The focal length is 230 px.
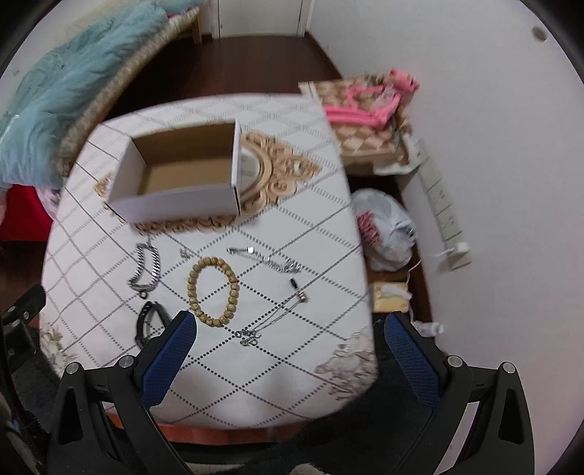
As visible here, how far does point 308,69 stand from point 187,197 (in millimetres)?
1601

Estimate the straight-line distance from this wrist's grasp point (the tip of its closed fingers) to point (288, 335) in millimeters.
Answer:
141

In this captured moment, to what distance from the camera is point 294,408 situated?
22.3 cm

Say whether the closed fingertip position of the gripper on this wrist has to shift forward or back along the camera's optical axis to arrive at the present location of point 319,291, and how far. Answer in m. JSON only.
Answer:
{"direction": "forward", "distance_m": 0.146}

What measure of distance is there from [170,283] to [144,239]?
0.080m

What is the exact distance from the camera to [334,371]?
0.243 metres

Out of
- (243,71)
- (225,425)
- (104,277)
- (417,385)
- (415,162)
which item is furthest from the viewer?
(243,71)

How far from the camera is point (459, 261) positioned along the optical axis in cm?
52.1

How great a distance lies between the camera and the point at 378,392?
225mm

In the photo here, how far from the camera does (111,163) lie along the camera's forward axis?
30.9 centimetres

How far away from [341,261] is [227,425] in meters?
0.264

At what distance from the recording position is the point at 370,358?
253mm

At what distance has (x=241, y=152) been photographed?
0.332 metres

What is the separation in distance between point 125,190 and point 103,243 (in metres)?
0.092

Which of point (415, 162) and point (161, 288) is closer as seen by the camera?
point (161, 288)

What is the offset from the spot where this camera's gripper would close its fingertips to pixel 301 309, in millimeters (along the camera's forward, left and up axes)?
(136, -12, -37)

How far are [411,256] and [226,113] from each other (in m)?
0.745

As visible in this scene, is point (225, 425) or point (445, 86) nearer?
point (225, 425)

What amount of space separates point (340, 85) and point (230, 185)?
847 mm

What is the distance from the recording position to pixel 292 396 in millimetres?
228

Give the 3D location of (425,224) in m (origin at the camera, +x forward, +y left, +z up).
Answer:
(0.667, -0.460, 0.080)

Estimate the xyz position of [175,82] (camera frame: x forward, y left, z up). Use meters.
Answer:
(1.072, 0.786, 1.127)

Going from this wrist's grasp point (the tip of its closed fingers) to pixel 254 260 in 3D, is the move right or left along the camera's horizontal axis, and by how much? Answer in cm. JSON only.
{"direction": "left", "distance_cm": 4.6}

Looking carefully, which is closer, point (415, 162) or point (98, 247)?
point (98, 247)

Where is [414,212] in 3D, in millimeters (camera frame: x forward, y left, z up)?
(725, -450, 132)

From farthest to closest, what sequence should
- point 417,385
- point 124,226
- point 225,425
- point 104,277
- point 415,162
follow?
1. point 415,162
2. point 124,226
3. point 104,277
4. point 225,425
5. point 417,385

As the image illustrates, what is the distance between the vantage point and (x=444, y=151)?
1.707 feet
